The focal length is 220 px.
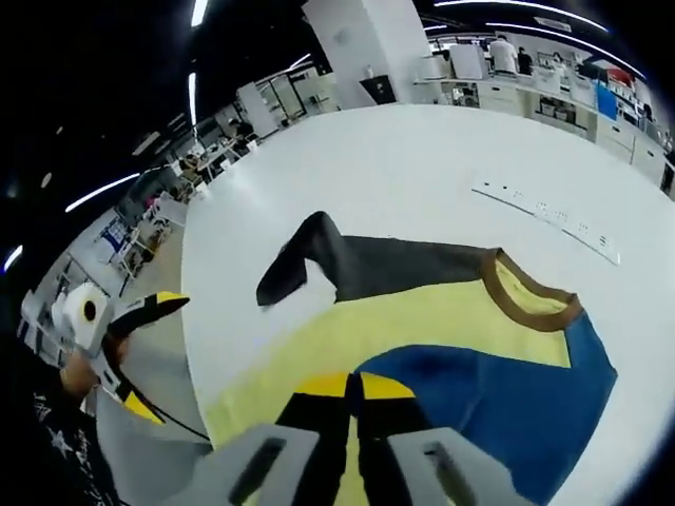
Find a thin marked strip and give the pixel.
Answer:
(548, 216)

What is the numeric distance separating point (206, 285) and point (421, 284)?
0.446m

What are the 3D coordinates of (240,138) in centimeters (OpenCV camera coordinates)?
(-250.0, -301.7, 399.7)

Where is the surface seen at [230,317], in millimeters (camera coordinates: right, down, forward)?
(-202, 81, 331)

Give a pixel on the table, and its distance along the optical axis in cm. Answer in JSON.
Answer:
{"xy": [422, 158], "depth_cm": 44.2}

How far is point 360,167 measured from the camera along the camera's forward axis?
506mm

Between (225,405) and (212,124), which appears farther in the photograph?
(212,124)

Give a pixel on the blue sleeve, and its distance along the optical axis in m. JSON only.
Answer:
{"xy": [496, 390], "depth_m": 0.147}

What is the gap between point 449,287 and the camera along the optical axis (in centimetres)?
23.1

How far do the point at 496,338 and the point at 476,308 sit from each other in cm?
4.1

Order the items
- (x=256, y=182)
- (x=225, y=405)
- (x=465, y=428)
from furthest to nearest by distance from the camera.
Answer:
(x=256, y=182), (x=225, y=405), (x=465, y=428)

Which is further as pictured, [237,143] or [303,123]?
[237,143]

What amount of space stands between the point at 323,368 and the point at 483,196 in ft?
1.149

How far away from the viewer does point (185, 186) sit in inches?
168.42

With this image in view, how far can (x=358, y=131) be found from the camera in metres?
0.735

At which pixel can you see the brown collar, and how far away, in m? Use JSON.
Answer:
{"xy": [527, 300], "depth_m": 0.181}

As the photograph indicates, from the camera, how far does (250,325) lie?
0.305 metres

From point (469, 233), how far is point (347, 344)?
21.7 cm

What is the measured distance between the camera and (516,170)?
32.1cm

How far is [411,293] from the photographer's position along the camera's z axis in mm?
245

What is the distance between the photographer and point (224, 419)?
0.704 ft
